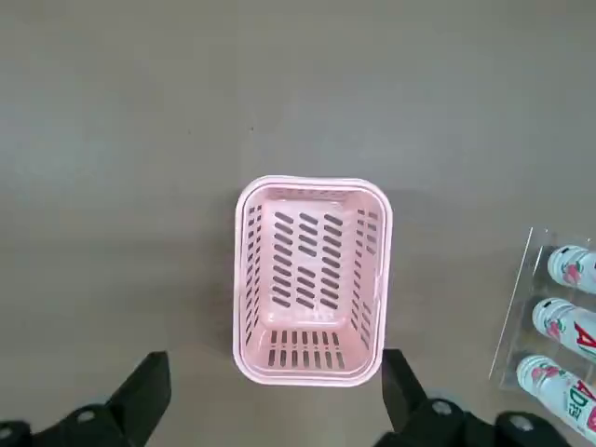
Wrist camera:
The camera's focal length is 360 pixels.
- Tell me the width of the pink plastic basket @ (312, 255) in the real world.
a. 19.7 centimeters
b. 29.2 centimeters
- a.
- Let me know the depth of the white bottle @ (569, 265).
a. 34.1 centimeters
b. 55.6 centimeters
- b.
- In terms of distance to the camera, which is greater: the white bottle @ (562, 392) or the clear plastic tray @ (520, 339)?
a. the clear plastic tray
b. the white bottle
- a.
